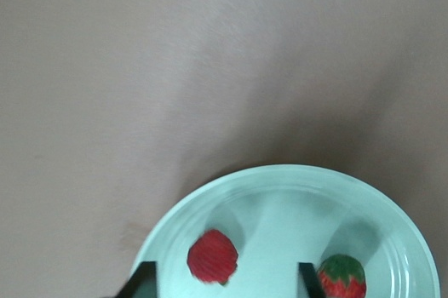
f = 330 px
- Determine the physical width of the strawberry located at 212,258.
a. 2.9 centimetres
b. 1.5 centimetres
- a
